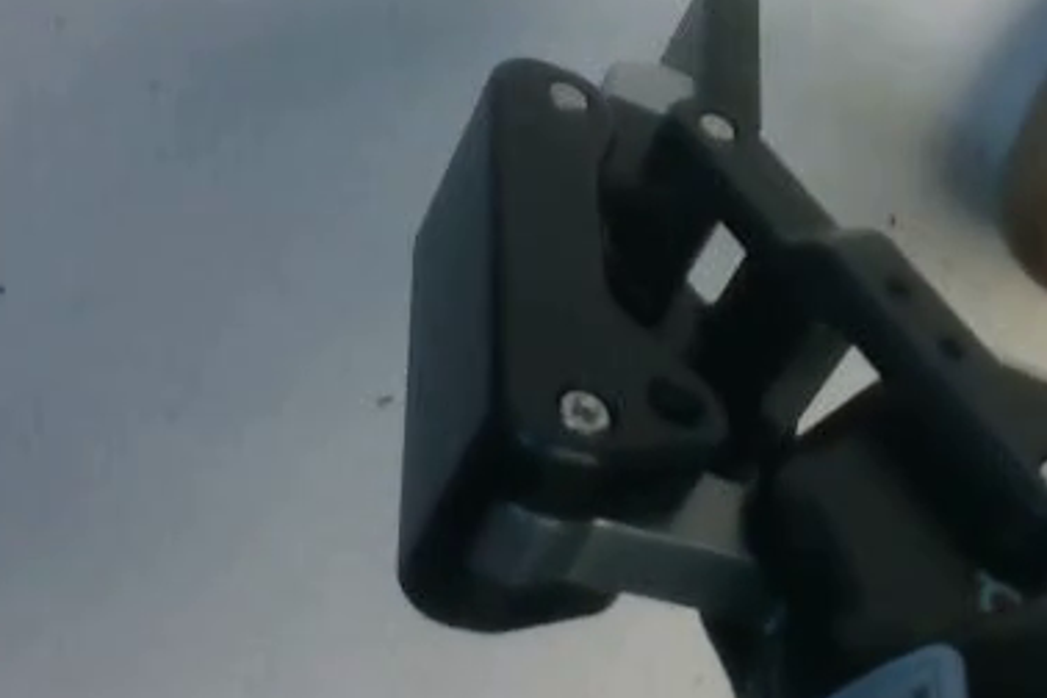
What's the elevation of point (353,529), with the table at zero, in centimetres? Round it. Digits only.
0
